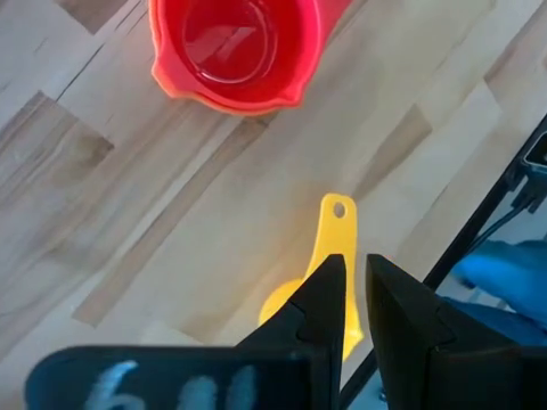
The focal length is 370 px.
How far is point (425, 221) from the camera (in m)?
0.338
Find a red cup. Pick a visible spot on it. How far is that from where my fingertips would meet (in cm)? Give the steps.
Where the fingertips would meet: pixel (359, 272), depth ≈ 11.0 cm
Red cup: pixel (239, 47), depth ≈ 22.0 cm
Ahead = object depth − fingertip depth = 22.0 − 11.0 = 11.0 cm
Right of the fingertips ≈ -6.1 cm
Down from the fingertips ≈ -11.6 cm
Distance = √(ahead² + right² + down²) = √(11.0² + (-6.1)² + (-11.6)²) = 17.1 cm
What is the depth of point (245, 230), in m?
0.261
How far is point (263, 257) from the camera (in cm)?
27.2
